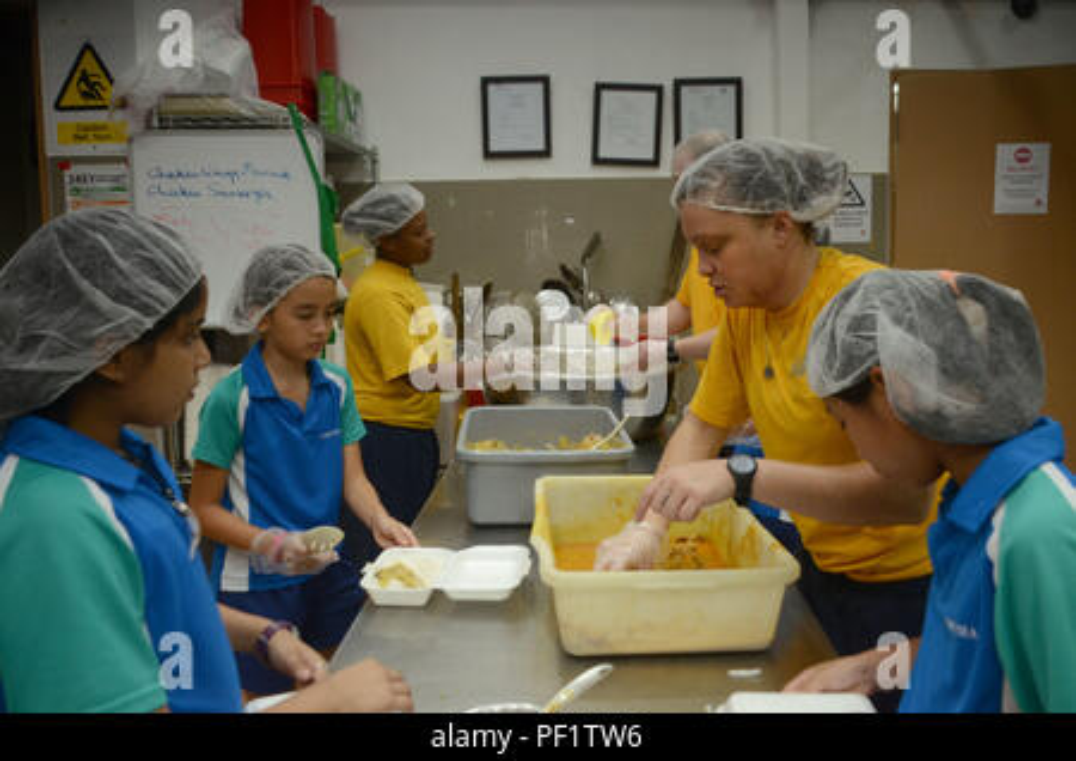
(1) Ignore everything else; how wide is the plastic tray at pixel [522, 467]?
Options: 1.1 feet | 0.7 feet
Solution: 1.1 feet
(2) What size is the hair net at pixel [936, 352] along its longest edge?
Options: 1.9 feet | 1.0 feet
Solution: 1.0 feet
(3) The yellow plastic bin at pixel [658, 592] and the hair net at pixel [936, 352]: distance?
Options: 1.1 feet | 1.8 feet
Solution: 1.8 feet
